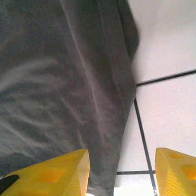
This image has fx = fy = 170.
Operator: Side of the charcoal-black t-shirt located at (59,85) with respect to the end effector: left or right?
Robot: Left
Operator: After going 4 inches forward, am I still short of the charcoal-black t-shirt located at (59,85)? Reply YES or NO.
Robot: YES
